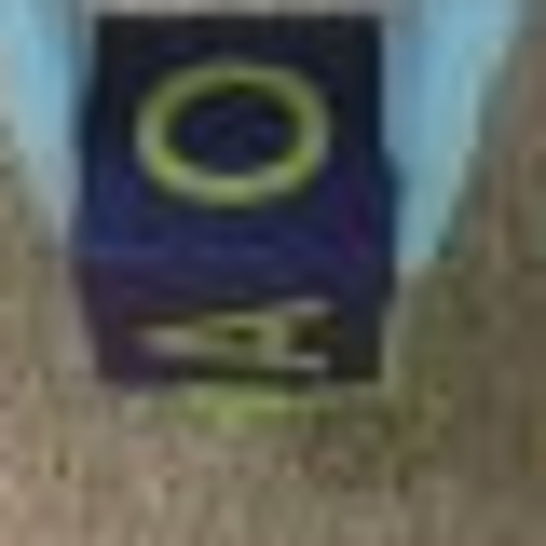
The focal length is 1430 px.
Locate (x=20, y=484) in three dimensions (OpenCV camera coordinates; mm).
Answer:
(-39, 33, 226)

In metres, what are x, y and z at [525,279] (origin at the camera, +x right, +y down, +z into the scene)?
(0.041, 0.001, 0.234)

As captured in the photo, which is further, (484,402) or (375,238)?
(484,402)

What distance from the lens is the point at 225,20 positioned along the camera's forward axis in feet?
0.573

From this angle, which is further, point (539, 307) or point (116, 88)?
point (539, 307)

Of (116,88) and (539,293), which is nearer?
(116,88)

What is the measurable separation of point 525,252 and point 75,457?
0.080 metres

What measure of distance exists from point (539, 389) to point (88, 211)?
0.093 meters

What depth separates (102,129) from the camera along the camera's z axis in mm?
167

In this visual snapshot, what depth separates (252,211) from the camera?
0.533 feet

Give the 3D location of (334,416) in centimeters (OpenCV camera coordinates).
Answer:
(1.0, 2.2, 22.7)

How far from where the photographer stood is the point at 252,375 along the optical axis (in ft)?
0.636

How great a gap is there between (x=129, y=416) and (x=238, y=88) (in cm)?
7.6

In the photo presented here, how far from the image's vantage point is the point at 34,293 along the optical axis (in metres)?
0.238

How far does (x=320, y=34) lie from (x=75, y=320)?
0.082 metres

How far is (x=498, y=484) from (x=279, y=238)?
0.255 feet

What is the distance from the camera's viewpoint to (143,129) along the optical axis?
0.548 feet

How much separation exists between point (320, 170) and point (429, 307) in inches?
2.87

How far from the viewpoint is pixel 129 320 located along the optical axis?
0.577 ft

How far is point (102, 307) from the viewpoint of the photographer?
173 millimetres

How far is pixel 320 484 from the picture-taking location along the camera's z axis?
0.223 m
